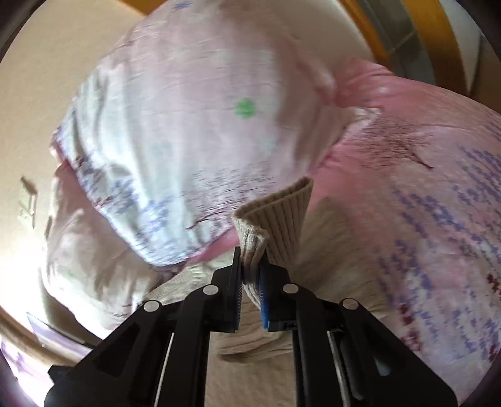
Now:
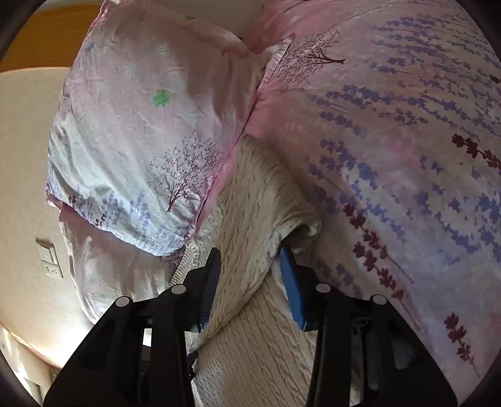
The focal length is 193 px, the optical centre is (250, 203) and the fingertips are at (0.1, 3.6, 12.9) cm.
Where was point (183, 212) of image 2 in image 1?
[203, 235]
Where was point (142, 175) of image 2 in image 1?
[179, 180]
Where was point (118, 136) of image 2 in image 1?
[173, 124]
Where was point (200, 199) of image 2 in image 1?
[224, 229]
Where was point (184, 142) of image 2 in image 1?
[247, 169]
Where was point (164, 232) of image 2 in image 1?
[172, 246]
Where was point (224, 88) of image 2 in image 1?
[308, 132]
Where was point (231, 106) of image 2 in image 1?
[308, 155]
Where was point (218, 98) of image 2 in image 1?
[301, 140]
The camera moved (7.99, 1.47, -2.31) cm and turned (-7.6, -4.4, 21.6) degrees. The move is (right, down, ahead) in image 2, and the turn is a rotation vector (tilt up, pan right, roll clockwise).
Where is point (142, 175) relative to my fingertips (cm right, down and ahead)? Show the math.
Match in image 1: (179, 180)
Lens distortion: too large to triangulate
Depth by eye ≈ 25.0 cm
Right of the camera ≈ -15.8 cm
Down from the camera ≈ -4.0 cm
From the fingertips = (right, down, depth) − fingertips = (-15.8, -4.0, 25.0) − (0.1, 3.6, 12.9) = (-15.9, -7.6, 12.1) cm
If I closed now, would that point be between the fingertips? no
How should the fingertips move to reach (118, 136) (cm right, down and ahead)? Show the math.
Match in image 1: (173, 124)
Lens distortion: too large to triangulate
Depth by eye ≈ 21.4 cm
Right of the camera ≈ -18.5 cm
Down from the camera ≈ -9.4 cm
From the fingertips = (right, down, depth) − fingertips = (-18.5, -9.4, 21.4) − (0.1, 3.6, 12.9) = (-18.6, -13.0, 8.5) cm
If I closed now, would that point be between the fingertips? no
